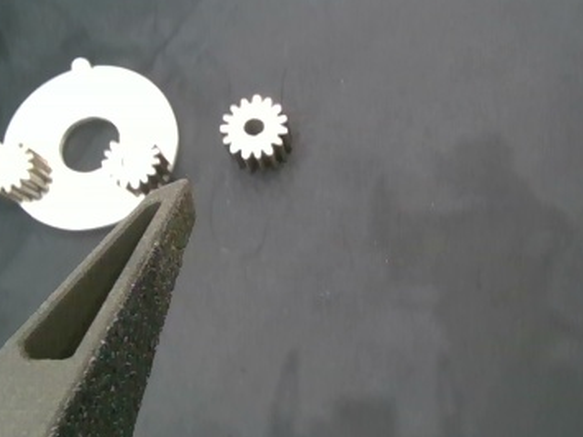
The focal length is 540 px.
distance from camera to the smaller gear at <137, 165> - 38 centimeters
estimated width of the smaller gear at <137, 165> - 5 centimeters
